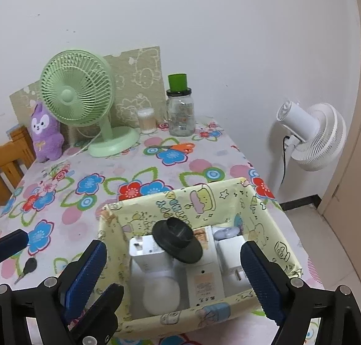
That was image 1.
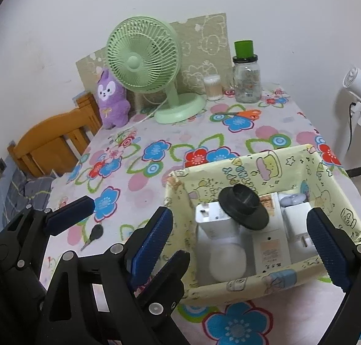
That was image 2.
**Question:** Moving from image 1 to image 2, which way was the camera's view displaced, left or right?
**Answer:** left

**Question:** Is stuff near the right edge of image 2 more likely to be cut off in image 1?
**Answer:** no

